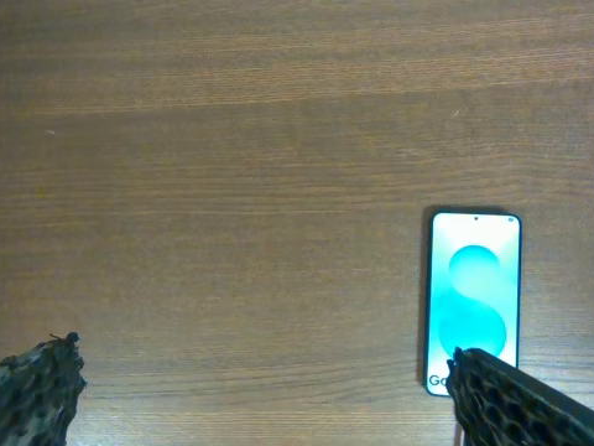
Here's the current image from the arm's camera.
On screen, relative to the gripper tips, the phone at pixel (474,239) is higher.
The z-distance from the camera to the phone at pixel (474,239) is 14 inches.
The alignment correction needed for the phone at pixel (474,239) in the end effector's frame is 7 inches to the right and 4 inches down.
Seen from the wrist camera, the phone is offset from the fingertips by 7 inches to the right.
